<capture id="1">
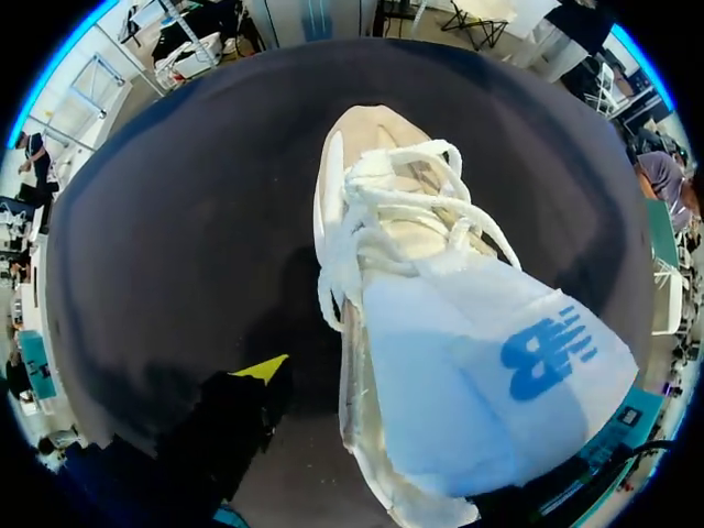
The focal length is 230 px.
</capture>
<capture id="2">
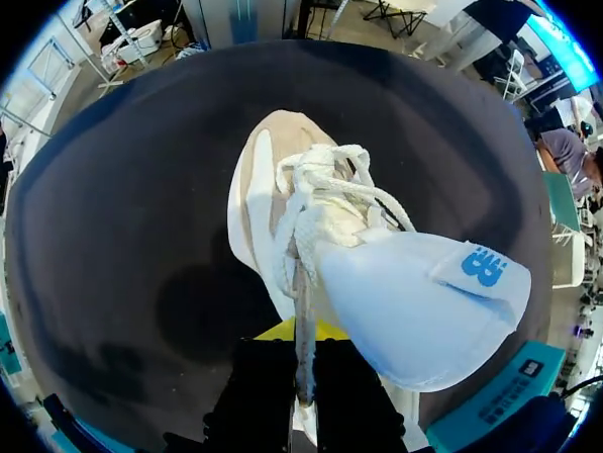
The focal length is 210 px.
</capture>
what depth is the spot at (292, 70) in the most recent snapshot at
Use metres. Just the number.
0.226

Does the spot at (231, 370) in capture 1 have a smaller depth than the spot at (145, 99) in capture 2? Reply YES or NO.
YES

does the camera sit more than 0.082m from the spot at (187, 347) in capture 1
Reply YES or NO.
YES

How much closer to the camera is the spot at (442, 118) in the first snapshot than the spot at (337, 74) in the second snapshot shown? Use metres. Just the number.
0.045

